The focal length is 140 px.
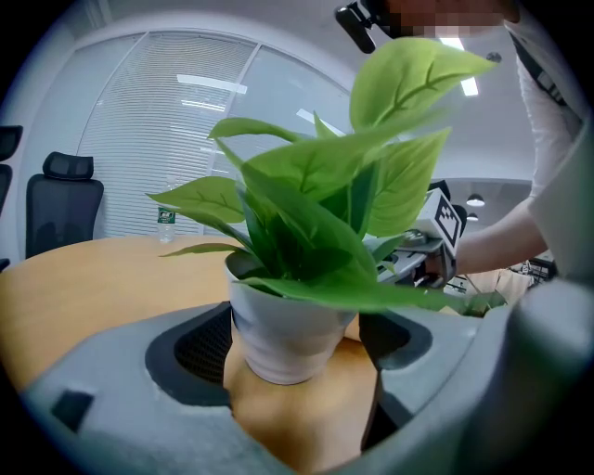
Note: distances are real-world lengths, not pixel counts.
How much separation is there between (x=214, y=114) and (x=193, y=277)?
1000 millimetres

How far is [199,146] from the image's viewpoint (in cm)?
64.9

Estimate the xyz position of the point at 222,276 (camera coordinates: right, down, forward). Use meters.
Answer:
(-0.149, 0.083, 0.252)

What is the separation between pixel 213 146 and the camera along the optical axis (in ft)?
2.25

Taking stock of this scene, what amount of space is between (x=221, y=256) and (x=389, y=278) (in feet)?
1.31

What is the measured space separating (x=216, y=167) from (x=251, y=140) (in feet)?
0.94

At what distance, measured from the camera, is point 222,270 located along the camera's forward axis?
0.927 feet

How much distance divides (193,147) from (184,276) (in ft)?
2.73

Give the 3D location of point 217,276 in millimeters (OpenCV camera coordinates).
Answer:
(-158, 83, 249)

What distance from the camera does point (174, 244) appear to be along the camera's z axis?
0.39 metres

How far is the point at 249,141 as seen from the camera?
78.3 cm

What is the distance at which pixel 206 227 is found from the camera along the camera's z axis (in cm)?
74.8

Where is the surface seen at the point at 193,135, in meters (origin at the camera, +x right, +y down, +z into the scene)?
(-0.624, -0.597, 0.617)

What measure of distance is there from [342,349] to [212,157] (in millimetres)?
992

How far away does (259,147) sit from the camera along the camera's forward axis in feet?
2.69

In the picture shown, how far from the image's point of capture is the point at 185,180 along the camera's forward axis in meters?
0.65

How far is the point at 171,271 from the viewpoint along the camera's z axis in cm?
22.1
